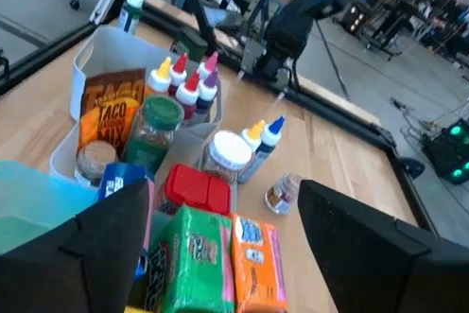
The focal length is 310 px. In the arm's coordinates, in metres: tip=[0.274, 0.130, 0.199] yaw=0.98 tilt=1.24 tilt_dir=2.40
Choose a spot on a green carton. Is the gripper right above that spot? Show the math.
Green carton: pixel (199, 255)
Spot straight below the gripper: below the image
Offset right in the image ≈ 0.029 m
Offset up in the image ≈ 0.029 m
Image right, in the arm's axes = (cos(yaw), sin(yaw)) = (cos(0.98), sin(0.98)) = (0.557, 0.830)
Image up, in the arm's axes = (-sin(yaw), cos(yaw)) = (-0.830, 0.557)
Move = offset right × image right + offset up × image up = 0.029 × (0.557, 0.830) + 0.029 × (-0.830, 0.557) = (-0.008, 0.040) m
New position = tip + move = (0.274, 0.130) + (-0.008, 0.040) = (0.266, 0.170) m
Length of the move = √((-0.008)² + 0.040²) = 0.041 m
Lined up (within 0.02 m)? 0.041 ≥ 0.02, so no
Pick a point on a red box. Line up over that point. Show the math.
Red box: pixel (199, 189)
Spot straight below the gripper: below the image
Offset right in the image ≈ 0.047 m
Offset up in the image ≈ 0.122 m
Image right, in the arm's axes = (cos(yaw), sin(yaw)) = (cos(0.98), sin(0.98)) = (0.557, 0.830)
Image up, in the arm's axes = (-sin(yaw), cos(yaw)) = (-0.830, 0.557)
Move = offset right × image right + offset up × image up = 0.047 × (0.557, 0.830) + 0.122 × (-0.830, 0.557) = (-0.075, 0.107) m
New position = tip + move = (0.274, 0.130) + (-0.075, 0.107) = (0.199, 0.237) m
Length of the move = √((-0.075)² + 0.107²) = 0.131 m
Already lined up (within 0.02 m)? 0.131 ≥ 0.02, so no
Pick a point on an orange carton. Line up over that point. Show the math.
Orange carton: pixel (256, 252)
Spot straight below the gripper: below the image
Offset right in the image ≈ 0.072 m
Offset up in the image ≈ 0.040 m
Image right, in the arm's axes = (cos(yaw), sin(yaw)) = (cos(0.98), sin(0.98)) = (0.557, 0.830)
Image up, in the arm's axes = (-sin(yaw), cos(yaw)) = (-0.830, 0.557)
Move = offset right × image right + offset up × image up = 0.072 × (0.557, 0.830) + 0.040 × (-0.830, 0.557) = (0.007, 0.082) m
New position = tip + move = (0.274, 0.130) + (0.007, 0.082) = (0.281, 0.212) m
Length of the move = √(0.007² + 0.082²) = 0.082 m
Already lined up (within 0.02 m)? 0.082 ≥ 0.02, so no
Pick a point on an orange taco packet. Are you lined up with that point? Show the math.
Orange taco packet: pixel (106, 104)
Spot straight below the gripper: below the image
Offset right in the image ≈ -0.060 m
Offset up in the image ≈ 0.190 m
Image right, in the arm's axes = (cos(yaw), sin(yaw)) = (cos(0.98), sin(0.98)) = (0.557, 0.830)
Image up, in the arm's axes = (-sin(yaw), cos(yaw)) = (-0.830, 0.557)
Move = offset right × image right + offset up × image up = -0.060 × (0.557, 0.830) + 0.190 × (-0.830, 0.557) = (-0.191, 0.056) m
New position = tip + move = (0.274, 0.130) + (-0.191, 0.056) = (0.083, 0.186) m
Length of the move = √((-0.191)² + 0.056²) = 0.199 m
Lined up (within 0.02 m)? 0.199 ≥ 0.02, so no
